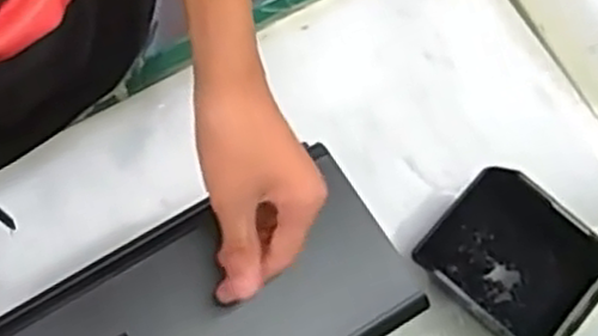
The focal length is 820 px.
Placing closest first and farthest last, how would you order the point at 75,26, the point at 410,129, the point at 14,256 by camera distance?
the point at 75,26, the point at 14,256, the point at 410,129

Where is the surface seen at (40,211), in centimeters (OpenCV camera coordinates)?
(-23.6, 4.0, 73.4)

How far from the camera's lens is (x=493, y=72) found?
0.824 metres

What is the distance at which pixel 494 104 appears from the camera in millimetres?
814

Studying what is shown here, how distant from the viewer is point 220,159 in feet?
1.532

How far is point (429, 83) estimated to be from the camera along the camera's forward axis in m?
0.809

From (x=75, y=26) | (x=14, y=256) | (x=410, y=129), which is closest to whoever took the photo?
(x=75, y=26)

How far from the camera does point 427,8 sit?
32.71 inches

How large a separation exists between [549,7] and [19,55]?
0.593 meters

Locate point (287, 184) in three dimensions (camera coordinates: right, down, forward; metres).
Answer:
(-0.007, 0.009, 0.467)

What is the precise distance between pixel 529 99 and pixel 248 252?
17.48 inches

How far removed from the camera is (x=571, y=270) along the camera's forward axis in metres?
0.734

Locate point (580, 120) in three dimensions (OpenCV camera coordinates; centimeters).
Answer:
(26.9, -4.7, 83.2)

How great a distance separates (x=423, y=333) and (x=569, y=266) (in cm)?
13.6

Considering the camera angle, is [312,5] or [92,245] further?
[312,5]

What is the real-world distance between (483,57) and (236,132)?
0.430m

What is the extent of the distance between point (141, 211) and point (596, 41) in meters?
0.480

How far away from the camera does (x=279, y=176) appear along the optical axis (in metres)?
0.466

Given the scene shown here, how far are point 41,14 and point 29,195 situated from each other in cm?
34.1

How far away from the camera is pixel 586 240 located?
2.377ft

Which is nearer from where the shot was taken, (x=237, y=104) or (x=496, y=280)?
(x=237, y=104)

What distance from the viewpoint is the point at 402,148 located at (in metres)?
0.791
